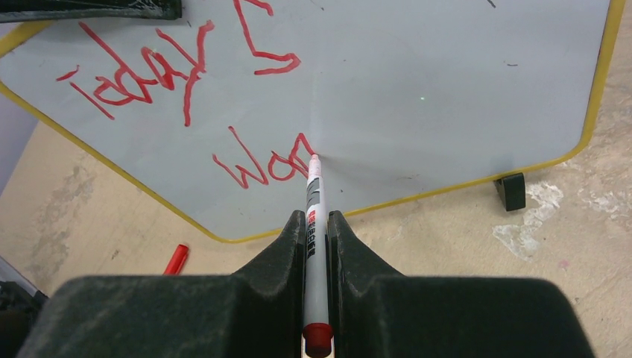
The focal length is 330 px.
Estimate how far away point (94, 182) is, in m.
0.459
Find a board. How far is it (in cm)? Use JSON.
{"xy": [437, 93], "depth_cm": 18.1}
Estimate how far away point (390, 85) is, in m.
0.177
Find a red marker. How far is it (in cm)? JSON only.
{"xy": [180, 253], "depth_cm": 34.6}
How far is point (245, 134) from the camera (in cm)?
20.2
